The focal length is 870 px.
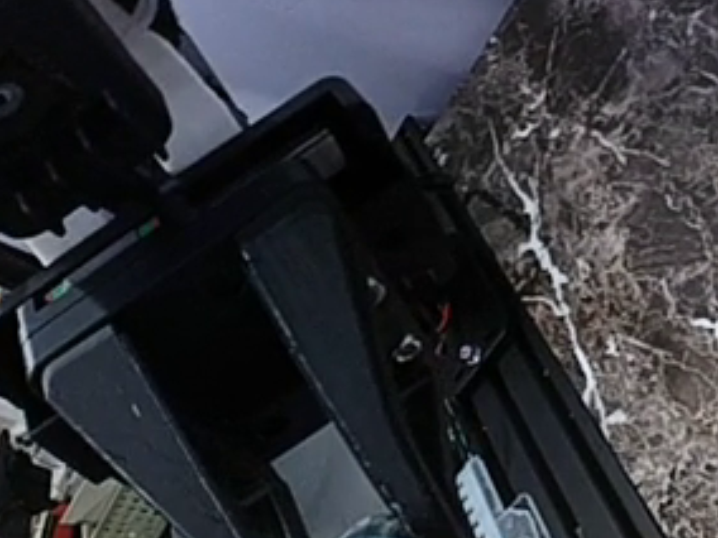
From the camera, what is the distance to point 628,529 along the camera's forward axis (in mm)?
399

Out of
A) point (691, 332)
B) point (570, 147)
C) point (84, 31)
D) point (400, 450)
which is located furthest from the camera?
point (570, 147)

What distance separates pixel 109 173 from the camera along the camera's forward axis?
0.140 metres

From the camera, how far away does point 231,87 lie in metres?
0.727

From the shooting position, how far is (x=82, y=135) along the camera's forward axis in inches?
5.08

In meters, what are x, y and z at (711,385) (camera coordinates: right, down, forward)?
(0.165, 0.058, 0.384)

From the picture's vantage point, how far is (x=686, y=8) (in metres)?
0.485

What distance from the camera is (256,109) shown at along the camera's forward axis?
74.3 cm

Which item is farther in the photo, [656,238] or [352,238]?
[656,238]

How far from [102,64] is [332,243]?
5.5 centimetres

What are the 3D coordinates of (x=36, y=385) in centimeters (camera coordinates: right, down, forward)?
(-6.4, 2.4, 16.5)

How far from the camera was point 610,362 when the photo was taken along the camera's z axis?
450 millimetres

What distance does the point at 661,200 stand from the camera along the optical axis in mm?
458

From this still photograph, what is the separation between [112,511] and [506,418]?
582mm

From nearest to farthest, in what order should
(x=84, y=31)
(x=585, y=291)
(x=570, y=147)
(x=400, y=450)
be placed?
1. (x=84, y=31)
2. (x=400, y=450)
3. (x=585, y=291)
4. (x=570, y=147)

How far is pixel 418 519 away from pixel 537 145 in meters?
0.479

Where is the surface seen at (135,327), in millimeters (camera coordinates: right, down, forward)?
(-44, 12, 167)

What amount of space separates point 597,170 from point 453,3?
0.273m

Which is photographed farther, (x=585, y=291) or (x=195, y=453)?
(x=585, y=291)

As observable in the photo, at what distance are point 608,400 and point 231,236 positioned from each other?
12.93 inches

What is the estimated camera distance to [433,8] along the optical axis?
2.361 ft

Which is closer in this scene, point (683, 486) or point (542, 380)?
point (683, 486)

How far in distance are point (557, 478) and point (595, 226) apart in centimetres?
15.1
